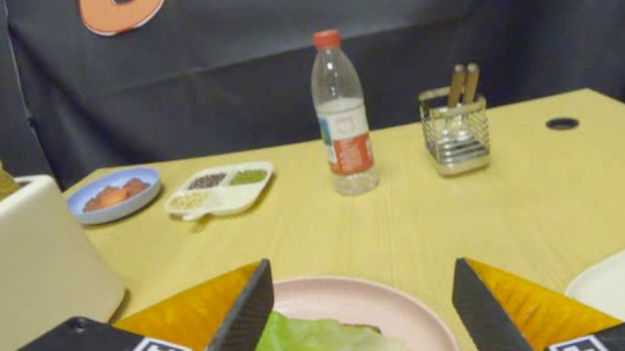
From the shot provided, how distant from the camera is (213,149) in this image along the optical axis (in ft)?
2.916

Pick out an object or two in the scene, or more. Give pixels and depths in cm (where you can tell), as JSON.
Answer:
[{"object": "wooden table", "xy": [547, 200], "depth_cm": 34.8}, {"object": "cream toaster", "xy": [10, 268]}, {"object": "divided white dish", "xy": [220, 189], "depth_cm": 56.6}, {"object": "water bottle", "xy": [344, 118]}]

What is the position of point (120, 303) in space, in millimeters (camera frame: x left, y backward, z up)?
(211, -341, -170)

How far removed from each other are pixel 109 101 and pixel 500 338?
0.993 m

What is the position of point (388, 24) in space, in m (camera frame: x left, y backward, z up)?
(-0.159, -0.727, 0.370)

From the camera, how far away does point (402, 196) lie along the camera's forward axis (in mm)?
459

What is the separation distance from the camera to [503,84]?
2.494ft

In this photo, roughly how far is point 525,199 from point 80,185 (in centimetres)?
88.6

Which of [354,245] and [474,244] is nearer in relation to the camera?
[474,244]

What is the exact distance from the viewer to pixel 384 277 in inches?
12.59

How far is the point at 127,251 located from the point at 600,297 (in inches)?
20.70

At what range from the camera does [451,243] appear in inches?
13.37

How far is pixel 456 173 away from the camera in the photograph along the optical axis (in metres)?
0.475

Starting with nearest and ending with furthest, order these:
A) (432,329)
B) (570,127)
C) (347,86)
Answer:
1. (432,329)
2. (347,86)
3. (570,127)

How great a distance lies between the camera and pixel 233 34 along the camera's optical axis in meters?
0.773

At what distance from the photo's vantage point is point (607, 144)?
40.4 centimetres

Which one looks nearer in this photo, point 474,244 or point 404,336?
point 404,336

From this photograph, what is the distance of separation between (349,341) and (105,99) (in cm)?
90.0
